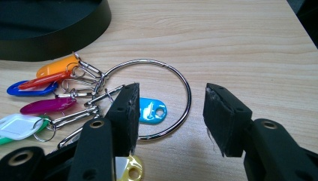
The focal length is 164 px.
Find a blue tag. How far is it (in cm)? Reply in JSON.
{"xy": [151, 110], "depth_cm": 13.4}
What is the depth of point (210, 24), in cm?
20.9
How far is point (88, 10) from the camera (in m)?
0.24
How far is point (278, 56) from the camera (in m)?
0.17
